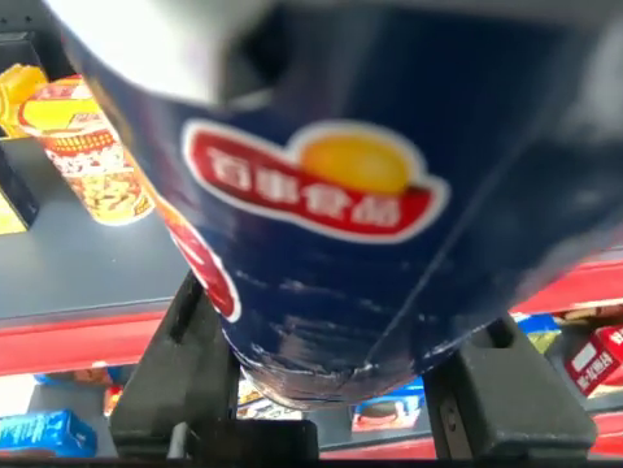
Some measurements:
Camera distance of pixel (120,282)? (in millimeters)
337 millimeters
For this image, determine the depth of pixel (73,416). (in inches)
23.1 inches
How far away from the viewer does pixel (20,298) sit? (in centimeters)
32.6 centimeters
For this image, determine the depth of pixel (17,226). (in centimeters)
36.6 centimeters
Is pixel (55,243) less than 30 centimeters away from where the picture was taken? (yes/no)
no
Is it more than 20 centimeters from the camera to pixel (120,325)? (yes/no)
yes
